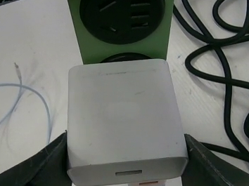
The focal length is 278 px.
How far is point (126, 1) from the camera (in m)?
0.112
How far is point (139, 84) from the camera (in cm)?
13.4
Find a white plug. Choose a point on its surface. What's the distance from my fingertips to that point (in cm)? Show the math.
Where the fingertips would meet: pixel (128, 140), depth ≈ 14.9 cm
White plug: pixel (122, 117), depth ≈ 12.6 cm
Ahead = object depth − fingertip depth = 12.6 − 14.9 = -2.3 cm
Right of the fingertips ≈ -0.3 cm
Down from the fingertips ≈ -1.3 cm
Total distance = √(ahead² + right² + down²) = √((-2.3)² + (-0.3)² + (-1.3)²) = 2.7 cm
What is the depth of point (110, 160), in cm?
11.7
